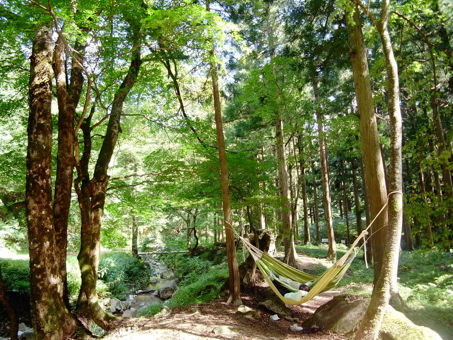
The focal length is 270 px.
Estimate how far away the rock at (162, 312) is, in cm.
379.3
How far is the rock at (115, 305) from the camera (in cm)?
585.9
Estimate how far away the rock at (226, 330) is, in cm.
281.2
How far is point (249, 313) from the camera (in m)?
3.502
